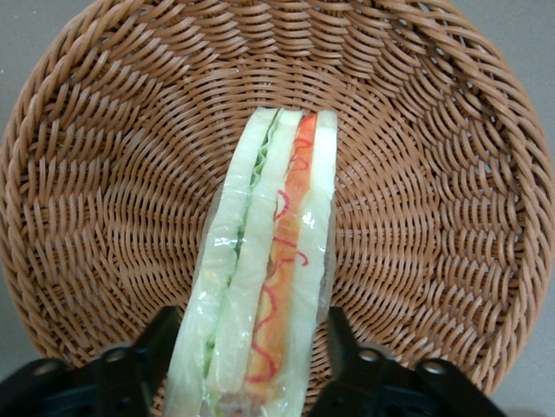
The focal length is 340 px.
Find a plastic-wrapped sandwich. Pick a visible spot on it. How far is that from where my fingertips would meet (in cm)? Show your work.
Where the fingertips would meet: pixel (254, 321), depth ≈ 16.3 cm
Plastic-wrapped sandwich: pixel (263, 284), depth ≈ 12.6 cm
Ahead = object depth − fingertip depth = 12.6 − 16.3 = -3.7 cm
Right of the fingertips ≈ 0.6 cm
Down from the fingertips ≈ -2.6 cm
Distance = √(ahead² + right² + down²) = √((-3.7)² + 0.6² + (-2.6)²) = 4.6 cm
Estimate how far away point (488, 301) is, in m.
0.184
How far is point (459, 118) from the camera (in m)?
0.172
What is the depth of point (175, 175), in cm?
21.2
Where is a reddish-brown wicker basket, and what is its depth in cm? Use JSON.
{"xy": [133, 108], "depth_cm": 20.2}
